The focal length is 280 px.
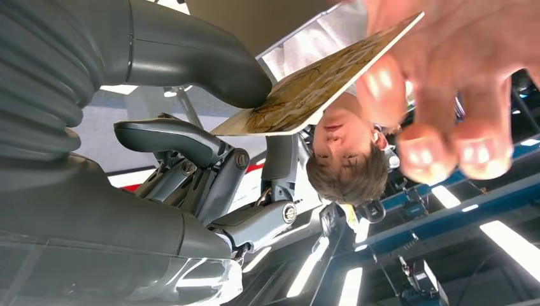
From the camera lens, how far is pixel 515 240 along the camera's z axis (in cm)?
211.8

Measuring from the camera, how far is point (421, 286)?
1.743 metres

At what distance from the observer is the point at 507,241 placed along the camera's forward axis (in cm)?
214.8

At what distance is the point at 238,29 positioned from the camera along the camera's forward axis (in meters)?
0.284
